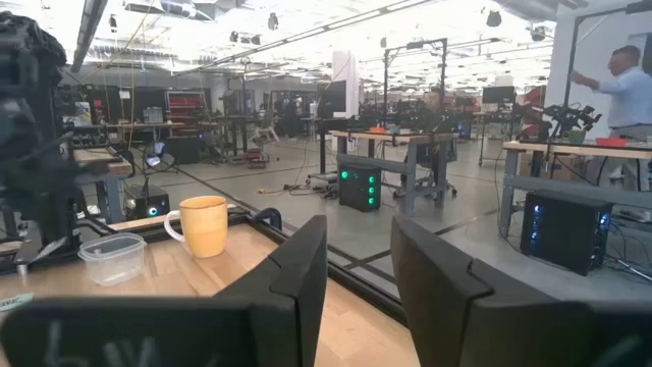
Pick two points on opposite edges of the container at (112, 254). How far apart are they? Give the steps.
Real span: about 7.9 cm
Edges: (108, 236), (123, 280)
Span in the image = sqrt((123 - 108)^2 + (280 - 236)^2) = 46 px
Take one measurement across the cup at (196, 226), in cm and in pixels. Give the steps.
Real span: about 11.2 cm
Edges: (196, 198), (196, 257)
Span in the image = 257 - 198 = 59 px
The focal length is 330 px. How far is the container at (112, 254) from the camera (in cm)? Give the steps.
Depth = focal length * real span / span in the image = 330 * 7.9 / 46 = 56.7 cm
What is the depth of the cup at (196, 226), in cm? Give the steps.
Depth = focal length * real span / span in the image = 330 * 11.2 / 59 = 62.6 cm
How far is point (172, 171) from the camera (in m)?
5.05
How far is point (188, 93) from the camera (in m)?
5.15
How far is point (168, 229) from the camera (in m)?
0.63
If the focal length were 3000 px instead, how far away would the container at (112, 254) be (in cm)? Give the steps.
Depth = focal length * real span / span in the image = 3000 * 7.9 / 46 = 515.2 cm
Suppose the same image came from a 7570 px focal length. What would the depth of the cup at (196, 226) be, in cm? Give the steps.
Depth = focal length * real span / span in the image = 7570 * 11.2 / 59 = 1437.0 cm
